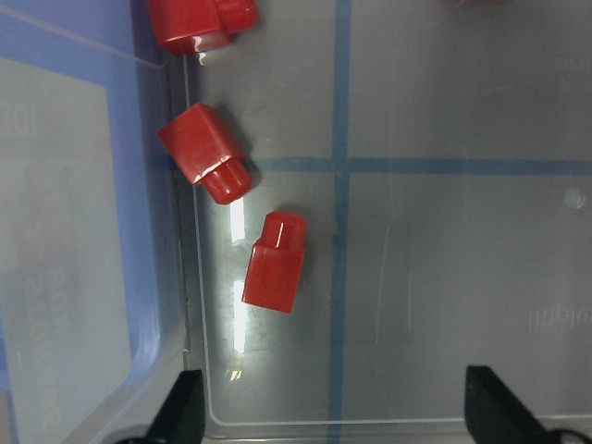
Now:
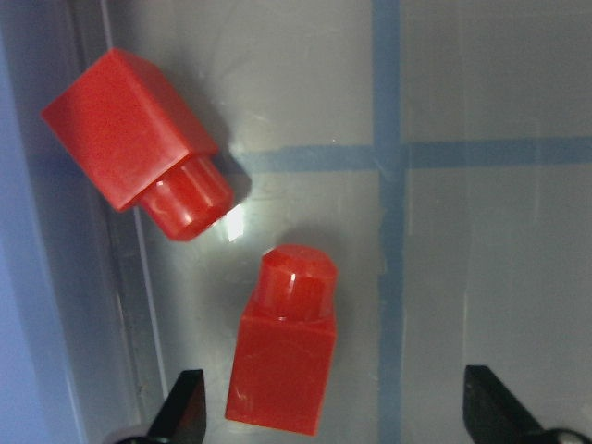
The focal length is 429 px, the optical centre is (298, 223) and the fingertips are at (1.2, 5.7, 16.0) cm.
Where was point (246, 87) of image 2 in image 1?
[262, 122]
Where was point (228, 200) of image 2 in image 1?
[249, 183]
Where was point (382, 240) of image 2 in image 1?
[335, 213]
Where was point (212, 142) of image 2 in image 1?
[242, 152]
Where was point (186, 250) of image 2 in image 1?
[222, 213]
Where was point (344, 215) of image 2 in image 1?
[313, 197]
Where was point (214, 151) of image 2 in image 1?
[243, 157]
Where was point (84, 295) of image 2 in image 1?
[163, 234]
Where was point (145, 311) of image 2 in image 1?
[194, 251]
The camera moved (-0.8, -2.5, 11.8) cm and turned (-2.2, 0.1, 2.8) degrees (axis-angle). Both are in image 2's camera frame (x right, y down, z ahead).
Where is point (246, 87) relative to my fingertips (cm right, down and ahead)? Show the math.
In image 1: (262, 122)
Lens distortion: small
Corrected for the turn = (262, 122) rotated by (2.2, -0.1, -2.8) degrees = (256, 106)
Parallax in y = 106 - 87 = 19 px
Pixels from centre = 106 - 223 = -117 px
Depth = (focal length × move down - pixels from centre × move ahead) / parallax = (429 × (-2.5) - (-117) × 11.8) / 19 = (-1072.5 - (-1380.6)) / 19 = 308.1 / 19 = 16.2 cm
Right of the camera = (x - centre x) × depth / focal length = (246 - 298) × 16.2 / 429 = -2.0 cm
Down from the camera = (y - centre y) × depth / focal length = (87 - 223) × 16.2 / 429 = -5.1 cm
Offset = (right, down, depth) - fingertips = (-2.0, -5.1, 16.2) - (1.2, 5.7, 16.0) = (-3.2, -10.8, 0.2) cm
Between the fingers? no
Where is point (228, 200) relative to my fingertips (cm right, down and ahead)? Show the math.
In image 1: (249, 183)
Lens distortion: small
Corrected for the turn = (249, 183) rotated by (2.2, -0.1, -2.8) degrees = (246, 169)
Parallax in y = 169 - 200 = -31 px
Pixels from centre = 169 - 223 = -54 px
Depth = (focal length × move down - pixels from centre × move ahead) / parallax = (429 × (-2.5) - (-54) × 11.8) / (-31) = (-1072.5 - (-637.2)) / (-31) = -435.3 / (-31) = 14.0 cm
Right of the camera = (x - centre x) × depth / focal length = (228 - 298) × 14.0 / 429 = -2.3 cm
Down from the camera = (y - centre y) × depth / focal length = (200 - 223) × 14.0 / 429 = -0.8 cm
Offset = (right, down, depth) - fingertips = (-2.3, -0.8, 14.0) - (1.2, 5.7, 16.0) = (-3.5, -6.5, -2.0) cm
Between the fingers? no
